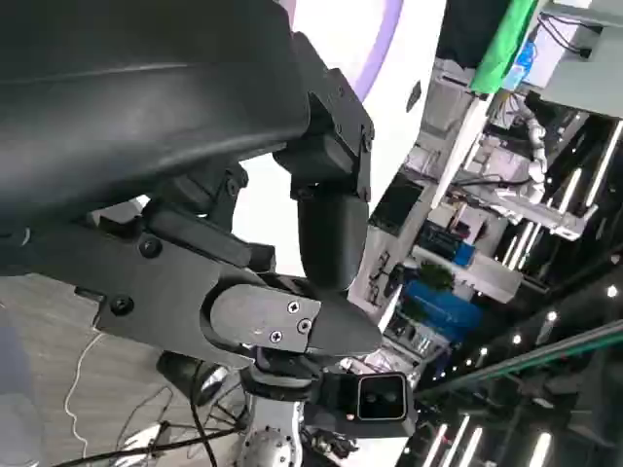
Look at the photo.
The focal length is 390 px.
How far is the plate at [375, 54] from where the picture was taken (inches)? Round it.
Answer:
The plate at [375, 54] sits about 15 inches away.
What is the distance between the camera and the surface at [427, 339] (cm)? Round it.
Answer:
I'd estimate 473 centimetres.
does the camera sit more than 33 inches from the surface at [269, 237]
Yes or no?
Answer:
No.
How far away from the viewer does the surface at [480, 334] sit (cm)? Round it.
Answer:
463 centimetres.
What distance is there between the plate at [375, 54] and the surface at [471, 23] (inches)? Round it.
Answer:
I get 26 inches.
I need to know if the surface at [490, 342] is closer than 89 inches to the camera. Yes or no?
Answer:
No.
